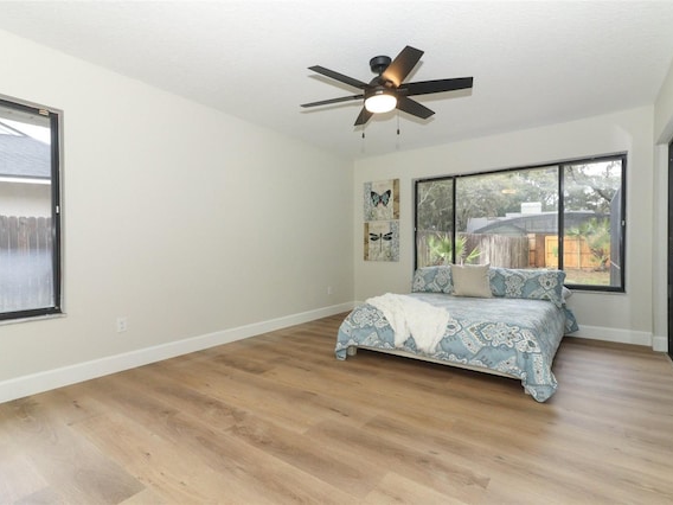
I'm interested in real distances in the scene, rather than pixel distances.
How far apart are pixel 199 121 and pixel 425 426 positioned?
3704 millimetres

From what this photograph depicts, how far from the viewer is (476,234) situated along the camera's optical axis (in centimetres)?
532

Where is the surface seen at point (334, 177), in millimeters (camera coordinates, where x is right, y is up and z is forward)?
(-28, 1262, 5996)

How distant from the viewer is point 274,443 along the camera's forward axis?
2.08m

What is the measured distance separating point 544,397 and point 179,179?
12.6ft

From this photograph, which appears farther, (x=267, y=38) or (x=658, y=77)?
(x=658, y=77)

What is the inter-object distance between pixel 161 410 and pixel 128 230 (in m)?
1.75

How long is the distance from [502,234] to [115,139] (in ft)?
15.8

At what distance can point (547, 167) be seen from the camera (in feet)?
15.6

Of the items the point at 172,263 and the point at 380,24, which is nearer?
the point at 380,24

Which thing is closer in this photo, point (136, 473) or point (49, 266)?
point (136, 473)

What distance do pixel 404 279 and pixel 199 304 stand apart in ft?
10.8

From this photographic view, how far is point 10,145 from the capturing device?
9.10 feet

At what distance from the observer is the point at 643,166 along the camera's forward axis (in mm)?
4027

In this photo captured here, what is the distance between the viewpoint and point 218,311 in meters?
4.20

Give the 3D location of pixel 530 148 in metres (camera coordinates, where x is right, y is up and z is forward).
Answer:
(2.57, 1.38, 4.73)

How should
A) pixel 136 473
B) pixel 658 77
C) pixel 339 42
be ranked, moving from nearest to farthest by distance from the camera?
pixel 136 473
pixel 339 42
pixel 658 77

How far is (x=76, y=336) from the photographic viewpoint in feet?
10.0

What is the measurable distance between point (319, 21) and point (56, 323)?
311 centimetres

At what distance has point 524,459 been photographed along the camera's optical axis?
190 cm

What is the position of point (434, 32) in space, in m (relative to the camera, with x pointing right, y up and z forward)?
(0.72, 1.62, 2.63)

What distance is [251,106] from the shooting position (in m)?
4.00

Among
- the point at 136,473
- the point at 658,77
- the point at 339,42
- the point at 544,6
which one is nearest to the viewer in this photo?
the point at 136,473
